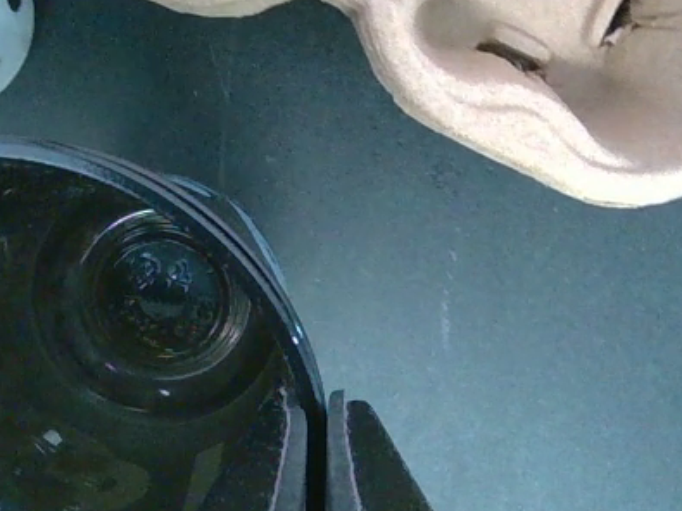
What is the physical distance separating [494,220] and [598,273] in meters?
0.039

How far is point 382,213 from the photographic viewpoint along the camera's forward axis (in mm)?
216

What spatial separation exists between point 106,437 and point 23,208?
5.2 centimetres

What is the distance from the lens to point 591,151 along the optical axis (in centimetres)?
16.0

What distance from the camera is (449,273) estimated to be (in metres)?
0.221

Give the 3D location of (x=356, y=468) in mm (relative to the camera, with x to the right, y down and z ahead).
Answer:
(2, 22, 71)

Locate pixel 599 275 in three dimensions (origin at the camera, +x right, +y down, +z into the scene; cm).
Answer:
(8.4, 0.6, 22.5)

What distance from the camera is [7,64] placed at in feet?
0.604

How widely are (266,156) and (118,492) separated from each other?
0.358 feet

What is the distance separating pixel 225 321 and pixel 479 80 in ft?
0.279

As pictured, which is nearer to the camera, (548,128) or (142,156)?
(548,128)

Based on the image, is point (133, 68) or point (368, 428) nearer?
point (368, 428)

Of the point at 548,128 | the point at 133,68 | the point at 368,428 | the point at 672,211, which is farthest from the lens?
the point at 672,211

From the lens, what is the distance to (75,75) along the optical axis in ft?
0.662

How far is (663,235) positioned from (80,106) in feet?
0.626

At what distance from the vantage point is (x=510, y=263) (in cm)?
22.2

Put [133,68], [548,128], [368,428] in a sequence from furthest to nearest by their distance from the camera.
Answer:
1. [133,68]
2. [548,128]
3. [368,428]

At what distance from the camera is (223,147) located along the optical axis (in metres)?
0.209

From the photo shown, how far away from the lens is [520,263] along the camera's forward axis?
8.74 inches

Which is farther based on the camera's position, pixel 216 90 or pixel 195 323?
pixel 216 90

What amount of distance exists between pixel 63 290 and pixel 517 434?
154 mm

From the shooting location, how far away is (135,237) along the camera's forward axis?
0.535 ft

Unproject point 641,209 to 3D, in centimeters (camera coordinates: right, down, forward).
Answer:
(9.7, -1.5, 22.2)
